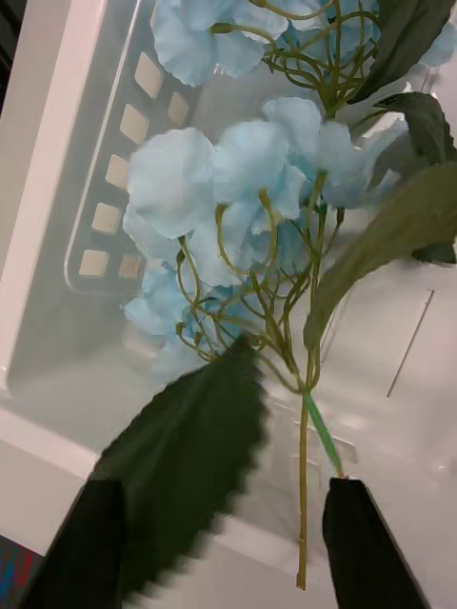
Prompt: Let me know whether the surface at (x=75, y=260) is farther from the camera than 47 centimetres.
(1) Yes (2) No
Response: 2

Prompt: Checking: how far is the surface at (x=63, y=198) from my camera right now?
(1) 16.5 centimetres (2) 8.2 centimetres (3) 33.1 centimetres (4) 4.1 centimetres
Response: 1

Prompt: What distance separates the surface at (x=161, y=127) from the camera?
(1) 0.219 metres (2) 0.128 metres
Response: 1

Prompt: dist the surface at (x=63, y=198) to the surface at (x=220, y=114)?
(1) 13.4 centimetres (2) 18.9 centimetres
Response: 1

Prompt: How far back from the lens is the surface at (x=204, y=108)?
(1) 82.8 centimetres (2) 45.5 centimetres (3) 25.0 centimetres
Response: 3

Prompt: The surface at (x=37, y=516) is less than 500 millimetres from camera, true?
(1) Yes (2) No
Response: 1

